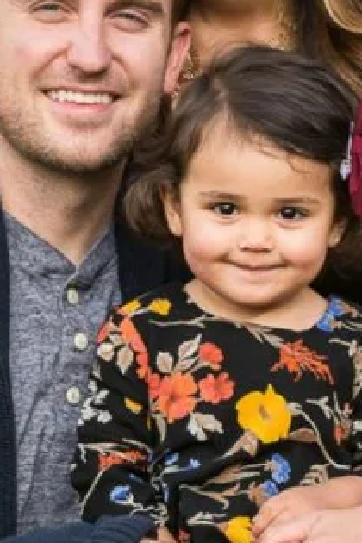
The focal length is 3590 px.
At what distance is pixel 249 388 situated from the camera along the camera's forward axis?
551 centimetres

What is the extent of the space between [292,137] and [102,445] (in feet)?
1.87

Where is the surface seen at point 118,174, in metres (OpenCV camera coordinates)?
(-0.11, -0.16, 6.02)

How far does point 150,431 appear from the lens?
18.2 feet

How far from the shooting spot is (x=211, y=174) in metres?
5.63

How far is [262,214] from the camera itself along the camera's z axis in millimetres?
5626

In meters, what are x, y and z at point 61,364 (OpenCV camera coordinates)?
(-0.19, 0.15, 5.80)

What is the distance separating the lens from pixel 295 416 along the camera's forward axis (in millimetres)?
5486

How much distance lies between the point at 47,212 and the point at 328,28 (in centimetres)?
78

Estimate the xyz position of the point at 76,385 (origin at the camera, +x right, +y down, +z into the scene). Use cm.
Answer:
(-17, 18, 580)

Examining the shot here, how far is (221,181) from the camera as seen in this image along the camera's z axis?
18.4ft

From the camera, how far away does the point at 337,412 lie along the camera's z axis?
555cm

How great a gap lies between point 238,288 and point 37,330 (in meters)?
0.40

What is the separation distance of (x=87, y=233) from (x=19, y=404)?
0.37 meters

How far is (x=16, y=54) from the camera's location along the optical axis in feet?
19.0

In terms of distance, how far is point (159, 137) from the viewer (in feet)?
19.2

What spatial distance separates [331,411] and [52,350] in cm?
53

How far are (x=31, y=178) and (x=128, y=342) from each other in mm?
396
